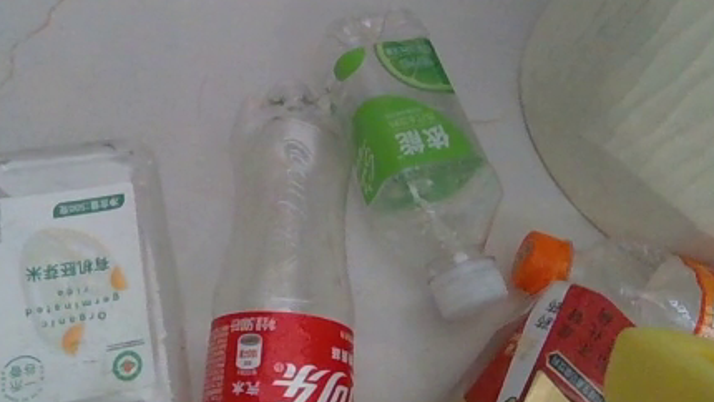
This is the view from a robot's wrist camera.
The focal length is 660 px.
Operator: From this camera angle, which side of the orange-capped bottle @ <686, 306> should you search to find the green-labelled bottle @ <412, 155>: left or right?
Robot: left
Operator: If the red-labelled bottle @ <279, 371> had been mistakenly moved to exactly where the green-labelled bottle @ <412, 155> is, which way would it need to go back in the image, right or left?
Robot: left
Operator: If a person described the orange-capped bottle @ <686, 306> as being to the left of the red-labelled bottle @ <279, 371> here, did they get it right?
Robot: no
